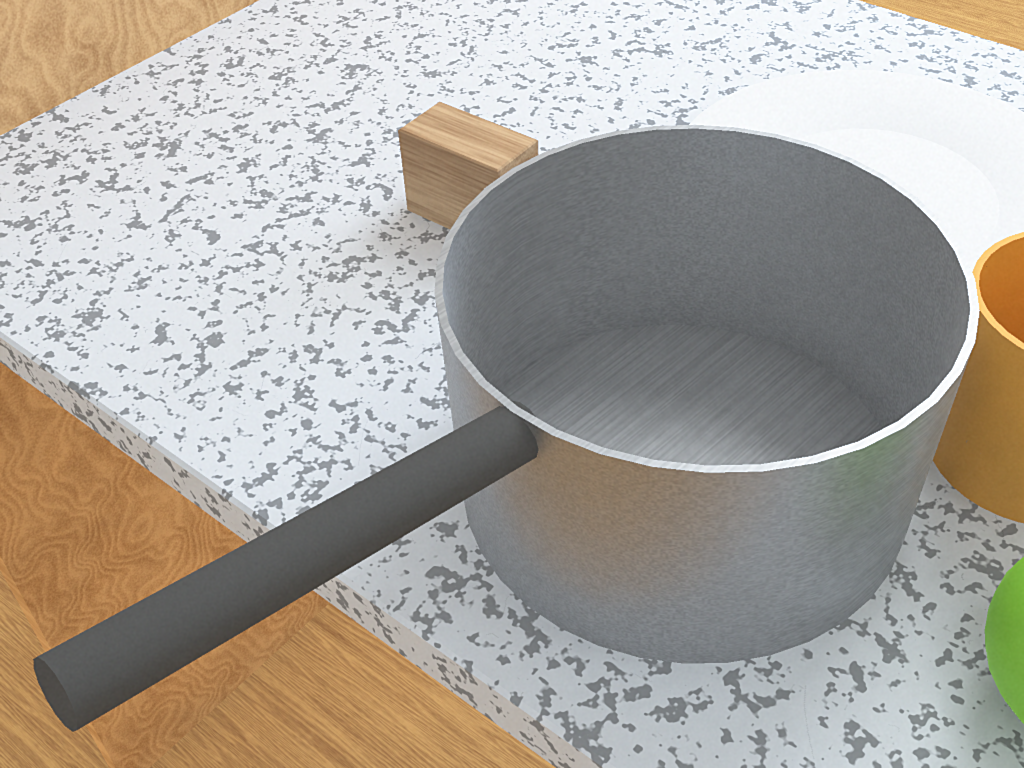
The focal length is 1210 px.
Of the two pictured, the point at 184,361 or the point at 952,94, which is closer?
the point at 184,361

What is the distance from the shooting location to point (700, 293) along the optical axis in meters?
0.582

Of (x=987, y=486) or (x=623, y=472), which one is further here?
(x=987, y=486)

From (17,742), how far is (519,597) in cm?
90.2

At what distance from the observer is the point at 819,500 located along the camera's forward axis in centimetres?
40.1

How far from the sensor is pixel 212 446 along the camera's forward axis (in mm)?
556

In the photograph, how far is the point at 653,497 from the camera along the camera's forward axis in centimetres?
39.7

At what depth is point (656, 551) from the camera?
417mm

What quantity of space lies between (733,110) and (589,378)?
234 millimetres

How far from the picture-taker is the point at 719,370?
574mm

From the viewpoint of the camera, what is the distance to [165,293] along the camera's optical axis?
0.636m

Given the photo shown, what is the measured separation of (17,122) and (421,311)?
0.322 metres

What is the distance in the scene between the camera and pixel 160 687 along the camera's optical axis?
3.704 feet

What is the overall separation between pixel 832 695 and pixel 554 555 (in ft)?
0.387

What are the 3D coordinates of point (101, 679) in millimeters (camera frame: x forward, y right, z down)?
(308, -105, 75)

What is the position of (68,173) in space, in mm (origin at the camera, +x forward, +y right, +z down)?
(718, -263, -125)

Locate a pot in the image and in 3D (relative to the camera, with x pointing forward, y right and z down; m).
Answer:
[653, 357], at (0.582, 0.068, -0.013)
